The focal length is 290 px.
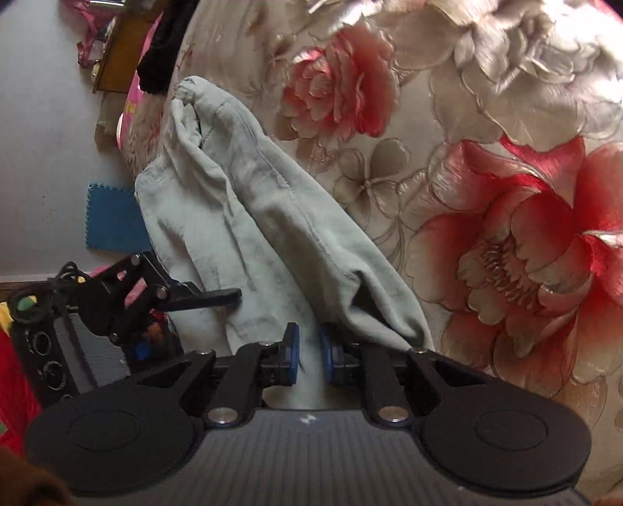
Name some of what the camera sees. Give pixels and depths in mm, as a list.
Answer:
- pants (249, 217): 147 mm
- flowered bedspread (506, 194): 84 mm

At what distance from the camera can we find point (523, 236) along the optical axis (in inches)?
3.17

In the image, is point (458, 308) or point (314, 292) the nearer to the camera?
point (458, 308)

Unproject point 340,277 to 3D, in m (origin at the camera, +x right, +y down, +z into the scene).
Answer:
(0.012, 0.005, 0.108)

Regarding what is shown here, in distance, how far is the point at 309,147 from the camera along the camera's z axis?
0.15m

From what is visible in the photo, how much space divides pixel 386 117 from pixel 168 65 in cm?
45.9

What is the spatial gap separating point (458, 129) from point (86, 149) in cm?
155.2

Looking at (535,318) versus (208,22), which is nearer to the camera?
(535,318)

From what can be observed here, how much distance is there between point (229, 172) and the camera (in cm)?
15.9

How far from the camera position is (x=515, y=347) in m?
0.08

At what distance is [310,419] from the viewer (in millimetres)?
56

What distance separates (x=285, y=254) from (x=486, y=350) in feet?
0.32

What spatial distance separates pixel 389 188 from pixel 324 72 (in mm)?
79

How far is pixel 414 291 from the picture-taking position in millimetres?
106

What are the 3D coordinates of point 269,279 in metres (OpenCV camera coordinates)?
(-0.018, 0.008, 0.141)

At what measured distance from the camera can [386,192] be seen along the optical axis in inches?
4.72

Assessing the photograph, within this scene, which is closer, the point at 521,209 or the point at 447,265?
the point at 521,209

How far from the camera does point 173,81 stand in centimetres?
31.8
